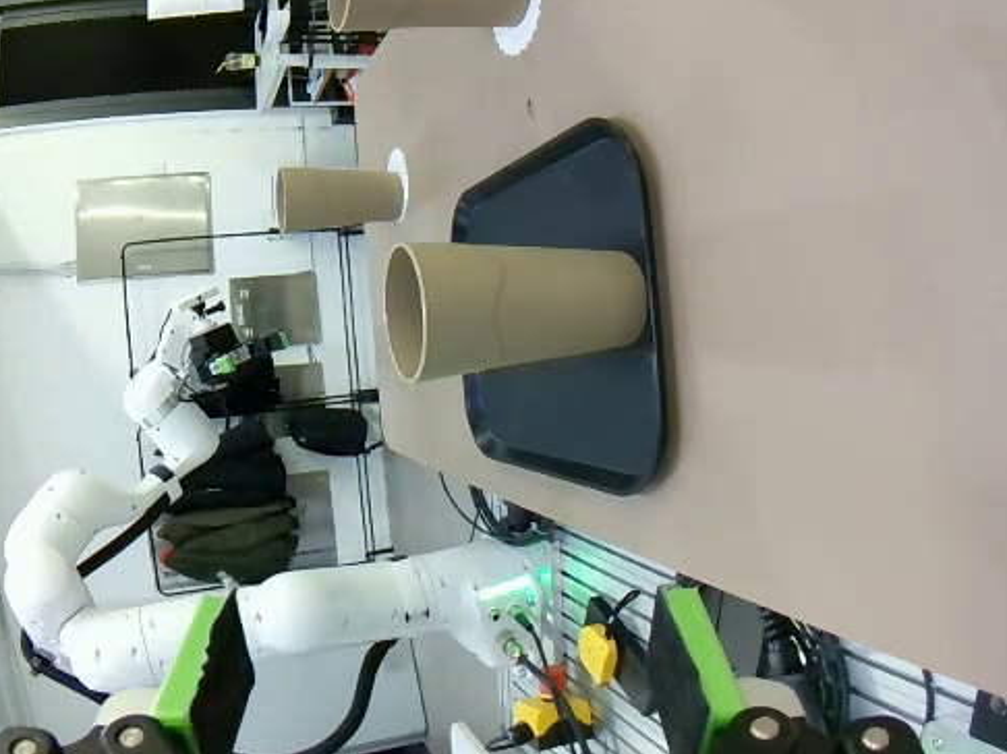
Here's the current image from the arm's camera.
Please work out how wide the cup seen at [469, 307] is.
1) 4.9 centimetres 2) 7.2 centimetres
2)
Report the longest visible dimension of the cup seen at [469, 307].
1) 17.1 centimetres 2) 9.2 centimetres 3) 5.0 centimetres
1)
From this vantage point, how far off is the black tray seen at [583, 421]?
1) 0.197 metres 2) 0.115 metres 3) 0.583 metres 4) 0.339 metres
3)
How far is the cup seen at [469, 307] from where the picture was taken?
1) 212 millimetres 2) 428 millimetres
2)
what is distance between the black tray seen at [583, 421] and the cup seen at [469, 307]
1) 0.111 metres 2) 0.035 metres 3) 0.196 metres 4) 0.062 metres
3)
